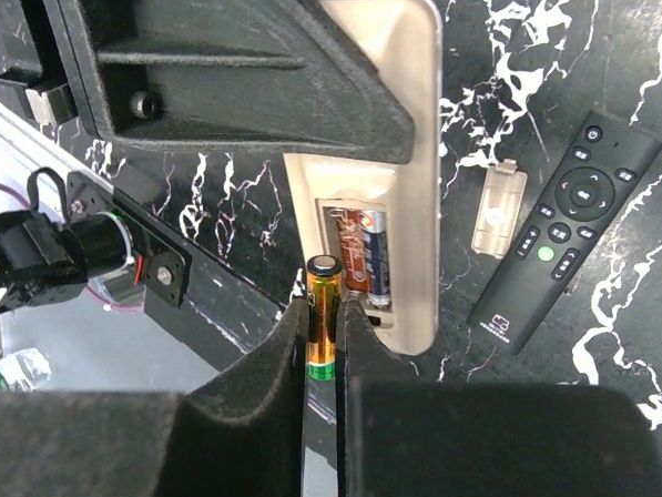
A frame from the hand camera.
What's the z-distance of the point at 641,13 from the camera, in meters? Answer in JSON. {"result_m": 0.229}
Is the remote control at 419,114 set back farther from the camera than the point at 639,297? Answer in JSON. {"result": false}
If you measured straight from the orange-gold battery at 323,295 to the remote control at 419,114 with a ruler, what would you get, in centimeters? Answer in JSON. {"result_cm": 5.7}
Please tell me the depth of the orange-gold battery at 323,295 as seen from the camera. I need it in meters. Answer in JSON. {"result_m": 0.140}
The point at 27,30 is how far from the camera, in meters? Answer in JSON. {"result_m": 0.115}
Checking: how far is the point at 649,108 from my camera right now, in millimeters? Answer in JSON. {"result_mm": 238}
